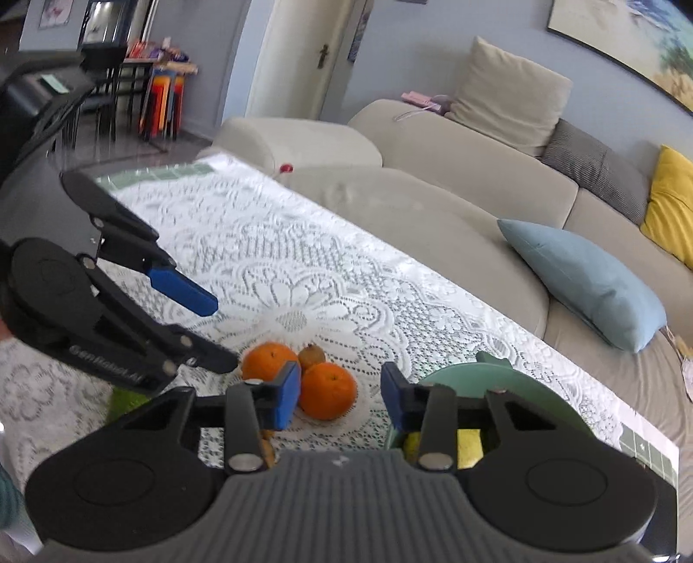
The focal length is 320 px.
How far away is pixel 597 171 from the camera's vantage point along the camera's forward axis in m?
0.866

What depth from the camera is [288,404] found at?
11.3 cm

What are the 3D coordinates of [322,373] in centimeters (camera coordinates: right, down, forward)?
(-1.5, 6.2, 24.2)

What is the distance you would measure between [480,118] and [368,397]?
124.1 centimetres

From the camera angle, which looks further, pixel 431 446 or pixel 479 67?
pixel 479 67

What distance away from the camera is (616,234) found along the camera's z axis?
0.845 metres

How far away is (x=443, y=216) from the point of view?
29.58 inches

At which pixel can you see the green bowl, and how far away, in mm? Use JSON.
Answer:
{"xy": [476, 376], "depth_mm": 224}

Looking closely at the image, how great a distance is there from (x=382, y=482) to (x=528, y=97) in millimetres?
1402

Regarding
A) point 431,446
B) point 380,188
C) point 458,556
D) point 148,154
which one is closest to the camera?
point 458,556

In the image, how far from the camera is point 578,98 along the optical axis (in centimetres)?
88.0

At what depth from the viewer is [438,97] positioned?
1.194 metres

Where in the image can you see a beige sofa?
(433, 182)

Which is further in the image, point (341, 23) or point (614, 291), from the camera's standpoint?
point (341, 23)

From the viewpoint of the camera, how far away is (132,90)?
2245 mm

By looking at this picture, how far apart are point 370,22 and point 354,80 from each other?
1.214 ft

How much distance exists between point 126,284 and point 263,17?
8.016 feet

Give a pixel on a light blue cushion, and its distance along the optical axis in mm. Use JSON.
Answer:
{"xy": [584, 277], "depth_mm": 530}

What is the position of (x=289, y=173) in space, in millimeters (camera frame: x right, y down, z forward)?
(-136, -312, 811)

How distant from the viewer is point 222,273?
371 mm
